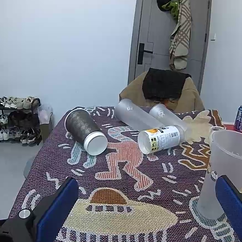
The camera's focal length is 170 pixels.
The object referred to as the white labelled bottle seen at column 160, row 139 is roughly 135 millimetres long.
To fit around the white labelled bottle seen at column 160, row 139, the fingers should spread 59 millimetres.
